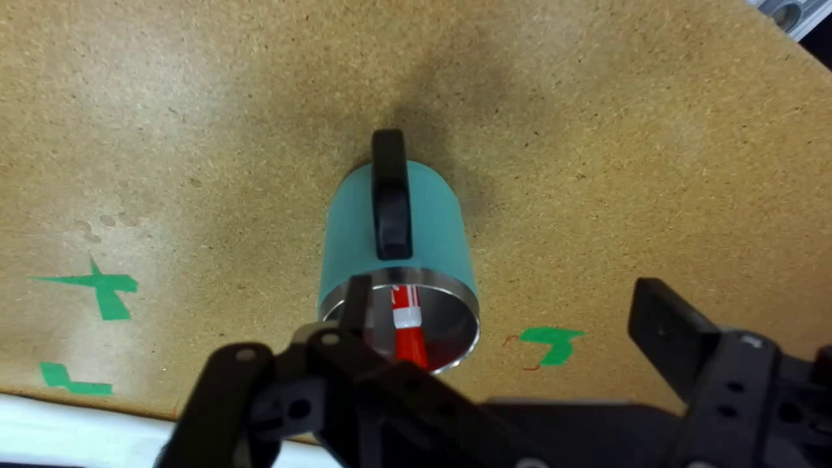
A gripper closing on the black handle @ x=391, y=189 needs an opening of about 1.7 centimeters.
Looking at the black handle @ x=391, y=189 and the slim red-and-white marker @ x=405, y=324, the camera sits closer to the black handle.
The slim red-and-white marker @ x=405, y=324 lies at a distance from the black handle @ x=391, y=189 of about 9.4 centimeters.
